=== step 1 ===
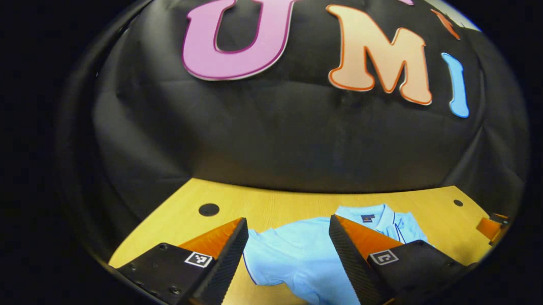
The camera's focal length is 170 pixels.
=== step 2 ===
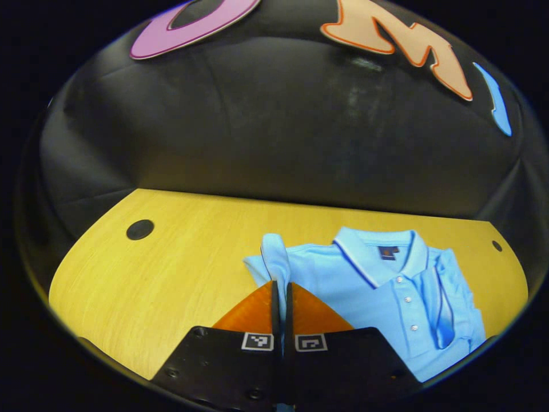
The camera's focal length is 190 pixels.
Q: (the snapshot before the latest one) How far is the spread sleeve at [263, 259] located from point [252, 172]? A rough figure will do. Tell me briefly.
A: Estimated: 26 centimetres.
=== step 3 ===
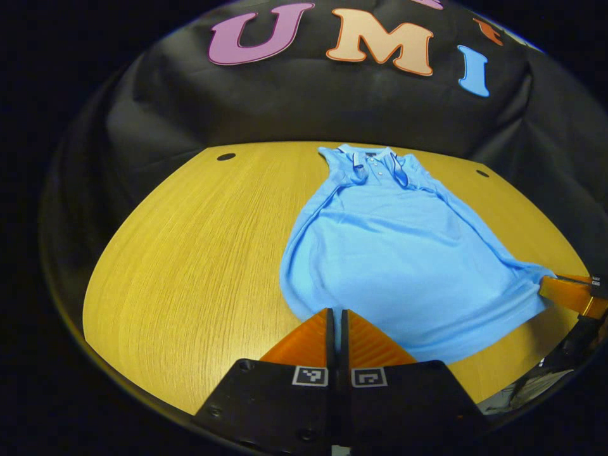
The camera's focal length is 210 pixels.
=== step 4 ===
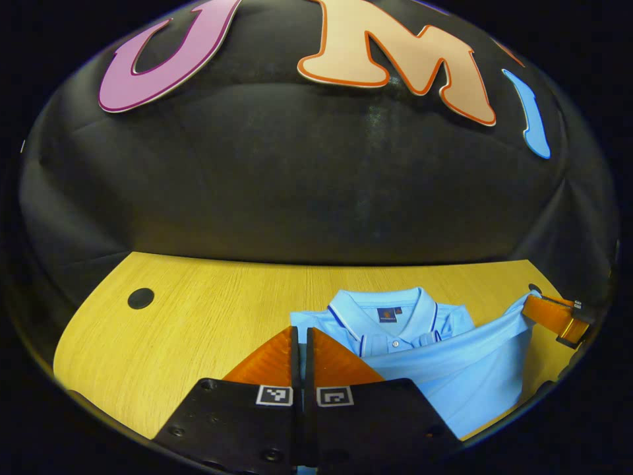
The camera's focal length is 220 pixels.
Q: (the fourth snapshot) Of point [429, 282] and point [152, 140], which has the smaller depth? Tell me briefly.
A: Closer: point [152, 140]
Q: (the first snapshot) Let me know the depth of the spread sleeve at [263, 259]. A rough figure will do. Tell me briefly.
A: The depth is 22 centimetres.
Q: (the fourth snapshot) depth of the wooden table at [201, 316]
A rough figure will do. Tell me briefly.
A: The wooden table at [201, 316] sits about 25 centimetres away.
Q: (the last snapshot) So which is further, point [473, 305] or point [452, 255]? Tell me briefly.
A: Point [452, 255] is deeper.
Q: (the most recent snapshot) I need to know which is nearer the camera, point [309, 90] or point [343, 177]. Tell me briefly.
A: Point [309, 90] sits closer.
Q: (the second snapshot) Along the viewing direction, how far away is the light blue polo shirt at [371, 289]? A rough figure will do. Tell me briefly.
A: 17 centimetres from the camera.
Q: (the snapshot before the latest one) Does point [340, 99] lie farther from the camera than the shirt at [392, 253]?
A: Yes.
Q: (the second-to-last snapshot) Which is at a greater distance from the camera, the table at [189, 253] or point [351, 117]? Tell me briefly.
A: Point [351, 117] is more distant.
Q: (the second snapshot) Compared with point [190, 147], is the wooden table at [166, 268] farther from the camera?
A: No.
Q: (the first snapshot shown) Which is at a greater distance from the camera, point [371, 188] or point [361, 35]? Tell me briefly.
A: Point [371, 188] is deeper.
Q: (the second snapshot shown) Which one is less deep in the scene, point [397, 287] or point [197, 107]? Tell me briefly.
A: Point [397, 287] is nearer.
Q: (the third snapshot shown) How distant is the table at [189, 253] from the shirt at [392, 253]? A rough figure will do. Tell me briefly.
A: Close to 26 centimetres.
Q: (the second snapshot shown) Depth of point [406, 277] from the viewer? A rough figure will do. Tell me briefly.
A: Somewhere near 18 centimetres.
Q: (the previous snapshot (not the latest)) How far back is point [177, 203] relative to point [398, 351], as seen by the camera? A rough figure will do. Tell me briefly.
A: That's about 27 centimetres.
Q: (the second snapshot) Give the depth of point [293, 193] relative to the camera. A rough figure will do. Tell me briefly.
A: Depth: 33 centimetres.
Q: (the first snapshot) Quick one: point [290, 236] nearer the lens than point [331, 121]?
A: Yes.
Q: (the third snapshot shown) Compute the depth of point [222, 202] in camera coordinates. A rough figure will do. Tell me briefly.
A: Somewhere near 34 centimetres.
